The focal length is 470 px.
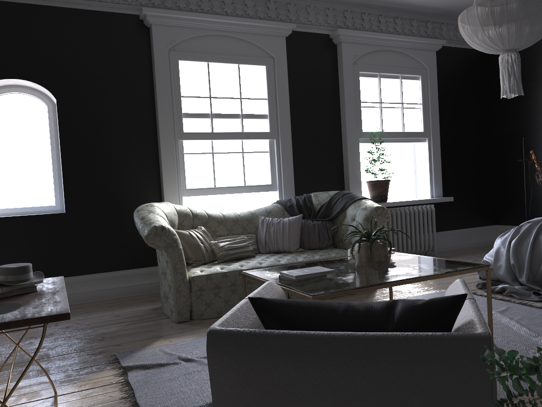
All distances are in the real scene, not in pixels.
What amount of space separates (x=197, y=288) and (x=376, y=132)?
162 inches

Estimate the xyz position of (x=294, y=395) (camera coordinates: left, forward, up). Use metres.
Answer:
(-0.06, 1.18, -0.46)

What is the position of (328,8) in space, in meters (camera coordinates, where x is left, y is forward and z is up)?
(-0.84, 6.90, 3.00)

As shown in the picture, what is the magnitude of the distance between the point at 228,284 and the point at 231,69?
10.1 feet

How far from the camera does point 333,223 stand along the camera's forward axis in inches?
229

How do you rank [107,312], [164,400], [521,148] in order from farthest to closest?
[521,148] → [107,312] → [164,400]

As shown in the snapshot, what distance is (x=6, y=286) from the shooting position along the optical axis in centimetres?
239

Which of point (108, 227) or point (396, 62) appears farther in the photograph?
point (396, 62)

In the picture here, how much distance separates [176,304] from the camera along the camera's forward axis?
4382 millimetres

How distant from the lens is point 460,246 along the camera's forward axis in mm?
8115

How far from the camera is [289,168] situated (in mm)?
6574

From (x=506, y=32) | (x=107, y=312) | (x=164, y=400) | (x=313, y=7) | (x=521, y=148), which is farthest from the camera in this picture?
(x=521, y=148)

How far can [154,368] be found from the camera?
3.23m

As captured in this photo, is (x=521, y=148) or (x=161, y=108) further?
(x=521, y=148)

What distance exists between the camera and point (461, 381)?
3.56 feet

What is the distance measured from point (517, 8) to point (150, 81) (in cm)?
409

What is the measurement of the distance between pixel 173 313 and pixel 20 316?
8.20 ft

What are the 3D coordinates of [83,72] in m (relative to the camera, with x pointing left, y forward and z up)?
(2.21, 5.55, 1.65)

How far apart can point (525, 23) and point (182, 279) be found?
11.8 ft

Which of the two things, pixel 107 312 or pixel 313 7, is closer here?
pixel 107 312

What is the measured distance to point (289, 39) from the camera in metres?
6.71

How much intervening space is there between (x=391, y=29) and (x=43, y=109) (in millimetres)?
5241

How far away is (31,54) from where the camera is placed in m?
5.32
